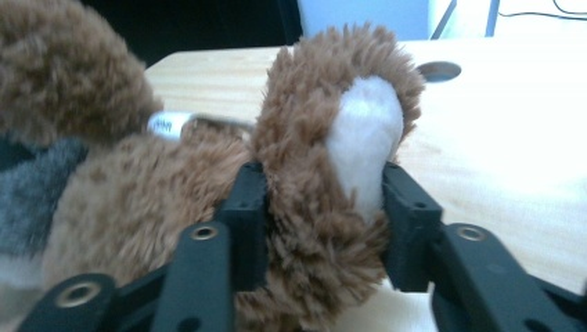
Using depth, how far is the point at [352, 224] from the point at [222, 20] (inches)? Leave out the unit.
67.3
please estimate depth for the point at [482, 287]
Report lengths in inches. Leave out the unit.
2.1
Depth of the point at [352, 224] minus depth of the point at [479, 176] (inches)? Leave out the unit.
-5.1
